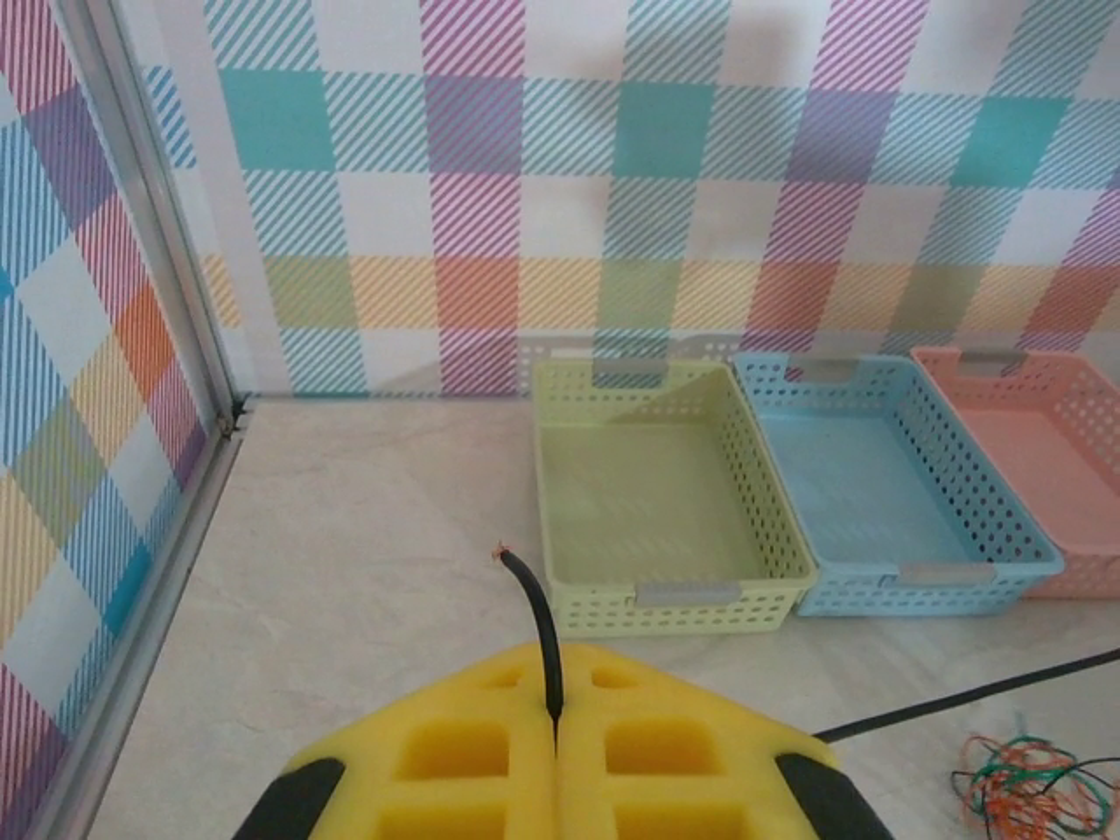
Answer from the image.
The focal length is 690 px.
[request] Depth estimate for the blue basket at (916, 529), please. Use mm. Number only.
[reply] 669
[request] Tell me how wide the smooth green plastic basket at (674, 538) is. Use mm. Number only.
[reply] 225
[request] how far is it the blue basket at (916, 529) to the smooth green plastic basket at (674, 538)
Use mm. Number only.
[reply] 243
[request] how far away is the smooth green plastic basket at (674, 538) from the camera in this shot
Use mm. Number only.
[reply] 647
